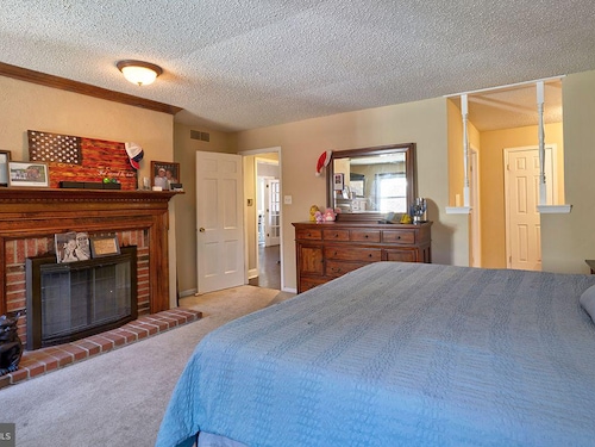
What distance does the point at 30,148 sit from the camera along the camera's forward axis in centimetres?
316

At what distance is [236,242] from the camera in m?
5.38

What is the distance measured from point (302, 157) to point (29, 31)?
305 centimetres

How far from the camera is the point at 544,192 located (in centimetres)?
328

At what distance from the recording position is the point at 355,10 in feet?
6.93

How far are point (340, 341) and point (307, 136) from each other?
3.93 meters

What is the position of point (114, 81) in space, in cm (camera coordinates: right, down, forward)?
(-165, -129, 335)

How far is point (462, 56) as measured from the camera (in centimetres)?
273

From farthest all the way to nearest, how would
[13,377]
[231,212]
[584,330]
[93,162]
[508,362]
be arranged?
[231,212] → [93,162] → [13,377] → [584,330] → [508,362]

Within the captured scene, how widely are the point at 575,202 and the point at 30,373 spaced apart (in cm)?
471

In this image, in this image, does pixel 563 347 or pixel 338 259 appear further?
pixel 338 259

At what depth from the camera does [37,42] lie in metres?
2.59

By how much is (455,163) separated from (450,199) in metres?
0.49

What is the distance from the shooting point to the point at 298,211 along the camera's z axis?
493cm

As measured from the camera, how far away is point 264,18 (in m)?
2.22

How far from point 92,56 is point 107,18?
27.2 inches

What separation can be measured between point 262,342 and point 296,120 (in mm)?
4053

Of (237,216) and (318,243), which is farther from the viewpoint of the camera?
(237,216)

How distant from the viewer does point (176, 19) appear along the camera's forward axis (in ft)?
7.41

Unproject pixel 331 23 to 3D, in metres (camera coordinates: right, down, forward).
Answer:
(0.23, -1.29, 2.27)

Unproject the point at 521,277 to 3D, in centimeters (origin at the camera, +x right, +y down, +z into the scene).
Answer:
(139, 33, 208)

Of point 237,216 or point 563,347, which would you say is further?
point 237,216

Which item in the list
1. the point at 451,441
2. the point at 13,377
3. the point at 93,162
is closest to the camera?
the point at 451,441
